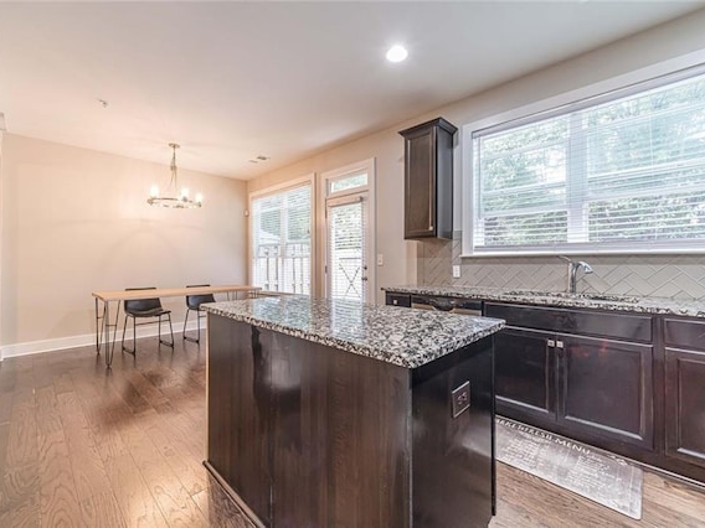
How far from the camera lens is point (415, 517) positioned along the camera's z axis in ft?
3.10

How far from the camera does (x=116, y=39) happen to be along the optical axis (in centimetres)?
239

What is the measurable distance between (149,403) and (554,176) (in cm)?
383

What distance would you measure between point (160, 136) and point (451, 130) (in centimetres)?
349

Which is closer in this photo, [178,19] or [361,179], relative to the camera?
[178,19]

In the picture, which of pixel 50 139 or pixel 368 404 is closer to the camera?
pixel 368 404

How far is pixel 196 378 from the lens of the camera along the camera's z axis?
3357mm

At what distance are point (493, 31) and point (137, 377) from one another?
432 centimetres

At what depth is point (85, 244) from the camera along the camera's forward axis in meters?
4.64

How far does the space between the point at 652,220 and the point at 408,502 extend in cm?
255

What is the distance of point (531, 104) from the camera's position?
2848 millimetres

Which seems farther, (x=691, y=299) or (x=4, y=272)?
(x=4, y=272)

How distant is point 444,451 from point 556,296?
1717 mm

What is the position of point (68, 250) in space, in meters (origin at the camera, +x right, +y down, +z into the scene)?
(-3.81, -0.17, 4.52)

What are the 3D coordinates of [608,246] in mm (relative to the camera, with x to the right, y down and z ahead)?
(1884, -131, 2501)

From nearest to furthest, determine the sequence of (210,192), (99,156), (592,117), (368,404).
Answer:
(368,404) < (592,117) < (99,156) < (210,192)

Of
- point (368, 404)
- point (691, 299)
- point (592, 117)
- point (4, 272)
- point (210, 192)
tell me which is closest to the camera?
point (368, 404)

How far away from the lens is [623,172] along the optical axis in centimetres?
244

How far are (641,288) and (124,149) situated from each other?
5.92m

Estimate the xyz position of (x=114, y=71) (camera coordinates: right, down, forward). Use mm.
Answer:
(-1964, -1593, 2781)

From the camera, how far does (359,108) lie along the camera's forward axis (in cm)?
348

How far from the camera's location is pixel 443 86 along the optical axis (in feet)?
10.0

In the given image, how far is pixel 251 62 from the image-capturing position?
106 inches
